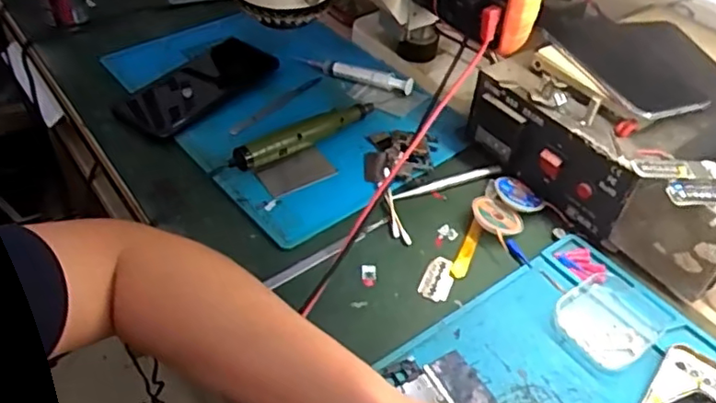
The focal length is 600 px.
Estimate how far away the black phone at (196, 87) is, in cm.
62.2
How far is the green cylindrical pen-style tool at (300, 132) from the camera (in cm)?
56.1
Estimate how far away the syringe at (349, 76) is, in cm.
64.8
